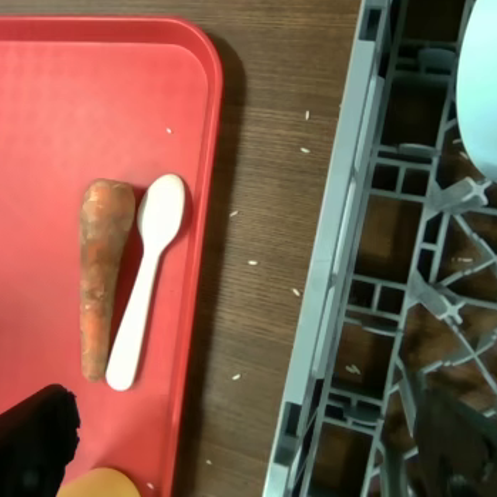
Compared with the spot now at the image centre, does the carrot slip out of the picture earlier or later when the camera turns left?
later
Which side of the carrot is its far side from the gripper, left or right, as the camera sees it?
left
